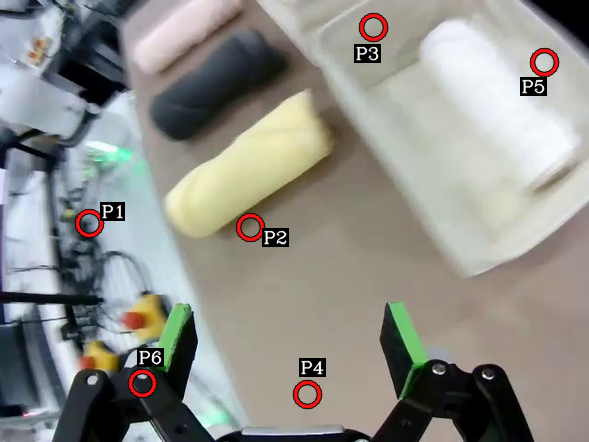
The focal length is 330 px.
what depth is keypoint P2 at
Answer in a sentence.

Keypoint P2 sits about 430 mm away.

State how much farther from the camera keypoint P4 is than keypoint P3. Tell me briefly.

Around 53 mm deeper.

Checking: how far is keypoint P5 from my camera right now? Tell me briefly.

Estimated at 254 mm.

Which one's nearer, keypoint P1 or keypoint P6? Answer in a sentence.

Keypoint P6 sits closer.

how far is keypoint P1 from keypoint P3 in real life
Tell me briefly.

~837 mm

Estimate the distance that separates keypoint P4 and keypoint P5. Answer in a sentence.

They're about 467 mm apart.

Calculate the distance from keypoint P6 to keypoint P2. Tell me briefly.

Approximately 349 mm.

